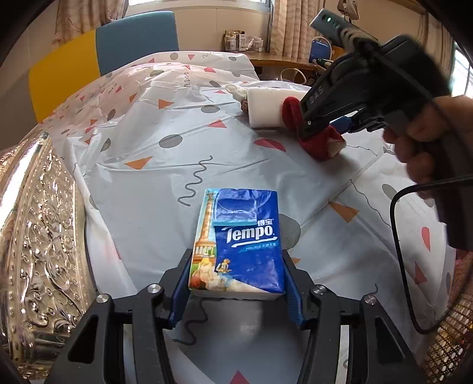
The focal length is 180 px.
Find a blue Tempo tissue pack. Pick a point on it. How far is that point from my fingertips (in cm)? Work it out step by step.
Where the fingertips would meet: at (234, 253), depth ≈ 13.1 cm
Blue Tempo tissue pack: at (237, 258), depth ≈ 9.9 cm
Forward = object depth − fingertip depth = 9.9 − 13.1 = -3.2 cm
Right of the fingertips ≈ 0.2 cm
Down from the fingertips ≈ -0.6 cm
Straight-line distance = √(forward² + right² + down²) = √((-3.2)² + 0.2² + (-0.6)²) = 3.3 cm
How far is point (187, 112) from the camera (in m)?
0.261
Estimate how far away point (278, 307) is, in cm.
10.1
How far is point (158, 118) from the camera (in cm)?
24.0
